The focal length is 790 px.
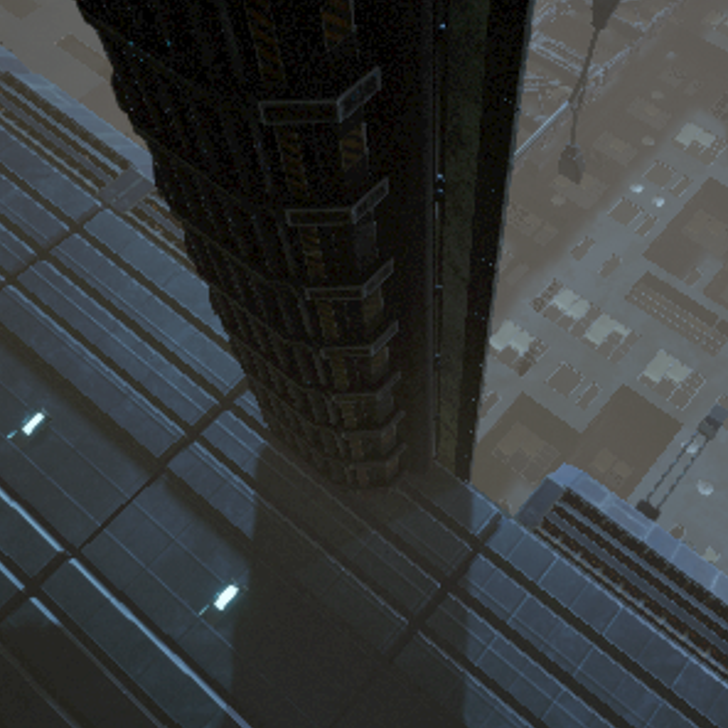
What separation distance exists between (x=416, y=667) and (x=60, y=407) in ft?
30.5

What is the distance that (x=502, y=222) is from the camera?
8677mm

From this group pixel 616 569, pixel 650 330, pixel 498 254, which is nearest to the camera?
pixel 498 254

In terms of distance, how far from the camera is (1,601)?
600 inches

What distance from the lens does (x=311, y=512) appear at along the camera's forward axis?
15.6 m

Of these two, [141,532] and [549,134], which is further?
[549,134]

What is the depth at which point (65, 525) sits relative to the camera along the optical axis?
16.1 meters

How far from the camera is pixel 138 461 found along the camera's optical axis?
16631 millimetres

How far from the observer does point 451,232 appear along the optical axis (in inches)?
382

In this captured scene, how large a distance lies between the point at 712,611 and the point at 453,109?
11353mm

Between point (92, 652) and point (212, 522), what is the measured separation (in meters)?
3.14

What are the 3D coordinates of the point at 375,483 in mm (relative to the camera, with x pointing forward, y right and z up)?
(14869, 265, -2294)

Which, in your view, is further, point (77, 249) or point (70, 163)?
point (70, 163)

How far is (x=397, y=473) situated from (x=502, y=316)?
800 inches

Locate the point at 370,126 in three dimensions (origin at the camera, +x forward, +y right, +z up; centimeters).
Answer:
(779, 10, 226)

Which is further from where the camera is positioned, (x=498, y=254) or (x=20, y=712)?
(x=20, y=712)

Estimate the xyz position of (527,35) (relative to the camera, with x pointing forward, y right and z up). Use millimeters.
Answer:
(6613, 1385, 2700)

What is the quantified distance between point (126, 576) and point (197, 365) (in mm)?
4604

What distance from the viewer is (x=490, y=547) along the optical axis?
14.9 metres

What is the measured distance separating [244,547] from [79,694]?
3.80 m

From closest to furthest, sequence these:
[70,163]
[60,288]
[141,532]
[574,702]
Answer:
[574,702], [141,532], [60,288], [70,163]

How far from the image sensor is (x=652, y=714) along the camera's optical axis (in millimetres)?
13170

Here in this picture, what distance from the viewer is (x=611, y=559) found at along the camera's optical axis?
15.0 metres
